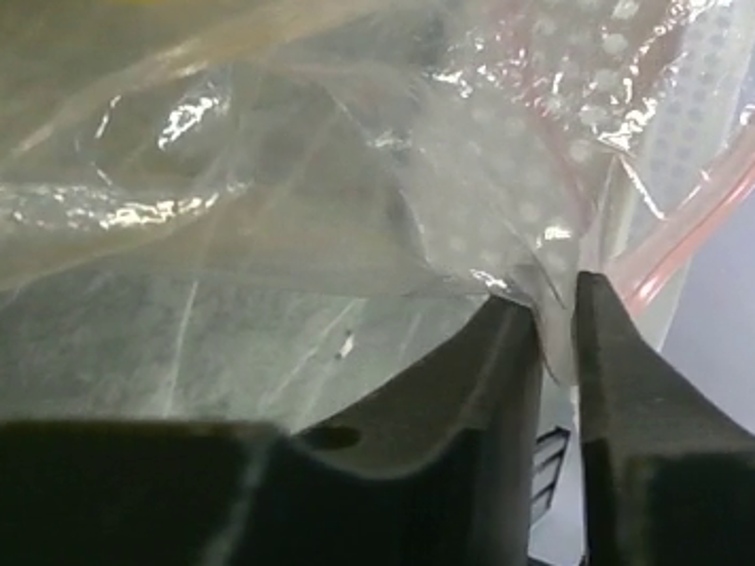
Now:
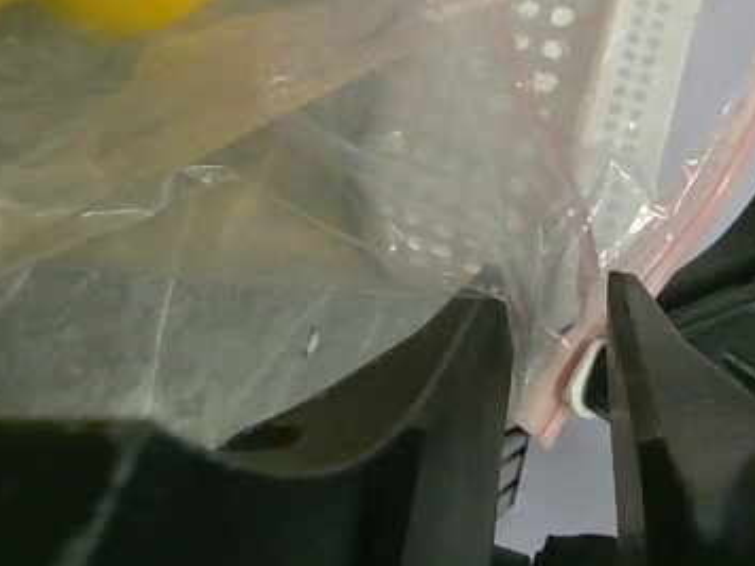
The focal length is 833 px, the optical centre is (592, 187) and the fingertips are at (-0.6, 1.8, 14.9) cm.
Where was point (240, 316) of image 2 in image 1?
[270, 319]
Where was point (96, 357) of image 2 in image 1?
[109, 361]
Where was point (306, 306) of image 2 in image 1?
[340, 309]
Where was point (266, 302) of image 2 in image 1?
[297, 304]
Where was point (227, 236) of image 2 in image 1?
[258, 233]
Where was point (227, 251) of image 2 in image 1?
[256, 254]
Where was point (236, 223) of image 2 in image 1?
[268, 220]
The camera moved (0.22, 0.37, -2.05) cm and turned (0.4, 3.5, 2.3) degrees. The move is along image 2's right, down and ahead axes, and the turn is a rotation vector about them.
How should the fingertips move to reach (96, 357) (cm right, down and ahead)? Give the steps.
Match in image 1: (109, 361)
Lens distortion: small
Without the rotation = (109, 361) rotated by (-0.4, -3.5, -2.3) degrees = (46, 395)
Parallax in x = 46 - 96 = -50 px
Pixels from centre = 46 - 592 = -546 px
Depth = (focal length * move right - pixels from centre * move ahead) / parallax = (833 * 0.22 - (-546) * (-2.05)) / (-50) = (183.26 - 1119.3) / (-50) = -936.04 / (-50) = 18.7 cm
Right of the camera ~ -11.3 cm
Down from the camera ~ 3.9 cm
From the fingertips = (right, down, depth) - fingertips = (-11.3, 3.9, 18.7) - (-0.6, 1.8, 14.9) = (-10.7, 2.1, 3.8) cm
If I closed now, would that point be between the fingertips? no
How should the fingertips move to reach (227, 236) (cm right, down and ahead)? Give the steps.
Match in image 1: (258, 233)
Lens distortion: small
Without the rotation = (258, 233) rotated by (-0.4, -3.5, -2.3) degrees = (200, 255)
Parallax in x = 200 - 227 = -27 px
Pixels from centre = 200 - 592 = -392 px
Depth = (focal length * move right - pixels from centre * move ahead) / parallax = (833 * 0.22 - (-392) * (-2.05)) / (-27) = (183.26 - 803.6) / (-27) = -620.34 / (-27) = 23.0 cm
Right of the camera = (x - centre x) * depth / focal length = (227 - 592) * 23.0 / 833 = -10.1 cm
Down from the camera = (y - centre y) * depth / focal length = (236 - 187) * 23.0 / 833 = 1.4 cm
From the fingertips = (right, down, depth) - fingertips = (-10.1, 1.4, 23.0) - (-0.6, 1.8, 14.9) = (-9.5, -0.4, 8.1) cm
If I closed now, would that point be between the fingertips? no
